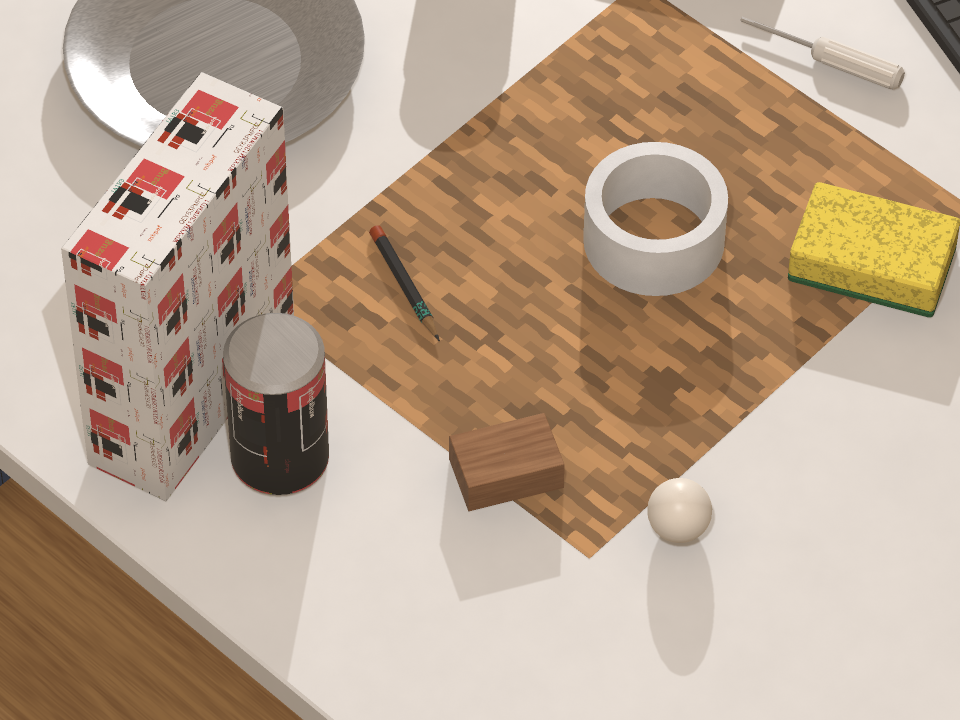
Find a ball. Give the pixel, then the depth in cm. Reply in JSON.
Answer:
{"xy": [679, 510], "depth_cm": 267.4}

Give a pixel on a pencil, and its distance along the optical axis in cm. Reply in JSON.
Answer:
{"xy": [403, 279], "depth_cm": 282.6}

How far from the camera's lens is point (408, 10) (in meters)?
2.988

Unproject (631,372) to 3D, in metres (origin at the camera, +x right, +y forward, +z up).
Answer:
(0.103, 2.790, -0.009)

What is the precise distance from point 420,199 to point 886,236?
32.9 cm

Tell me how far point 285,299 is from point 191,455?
128mm

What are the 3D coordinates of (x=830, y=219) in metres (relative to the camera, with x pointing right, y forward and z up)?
(0.243, 2.829, 0.097)

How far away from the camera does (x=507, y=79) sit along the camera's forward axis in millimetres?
2948

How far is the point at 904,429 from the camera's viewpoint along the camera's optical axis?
2.762m

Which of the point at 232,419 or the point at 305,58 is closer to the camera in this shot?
the point at 232,419

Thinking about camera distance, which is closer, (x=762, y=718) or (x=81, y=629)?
(x=762, y=718)

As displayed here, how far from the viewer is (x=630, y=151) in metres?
2.845

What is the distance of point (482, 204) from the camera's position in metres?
2.878

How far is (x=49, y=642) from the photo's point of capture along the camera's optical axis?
146.92 inches

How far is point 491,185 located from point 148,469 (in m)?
0.353

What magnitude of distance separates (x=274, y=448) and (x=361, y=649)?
0.144 meters

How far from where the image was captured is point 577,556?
8.855 ft

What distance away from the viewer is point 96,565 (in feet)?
12.411

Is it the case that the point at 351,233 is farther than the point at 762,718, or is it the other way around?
the point at 351,233
